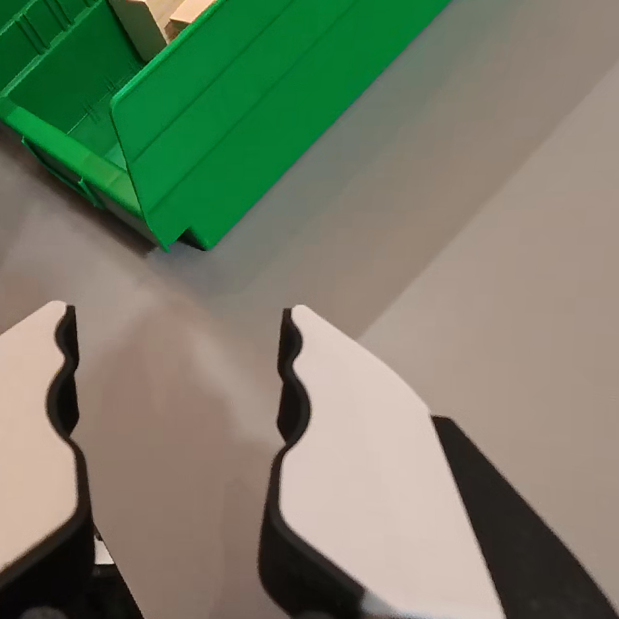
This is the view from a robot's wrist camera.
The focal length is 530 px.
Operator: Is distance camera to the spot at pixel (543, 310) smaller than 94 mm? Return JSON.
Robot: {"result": false}
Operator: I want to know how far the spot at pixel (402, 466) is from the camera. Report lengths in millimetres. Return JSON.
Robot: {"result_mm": 87}
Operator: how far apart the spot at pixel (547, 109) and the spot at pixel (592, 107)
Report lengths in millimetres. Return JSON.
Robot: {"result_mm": 16}
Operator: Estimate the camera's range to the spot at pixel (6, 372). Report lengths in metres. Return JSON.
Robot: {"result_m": 0.089}
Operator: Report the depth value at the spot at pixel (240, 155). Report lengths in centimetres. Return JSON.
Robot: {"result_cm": 25.1}
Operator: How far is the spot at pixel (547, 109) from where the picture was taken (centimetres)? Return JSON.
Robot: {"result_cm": 26.6}
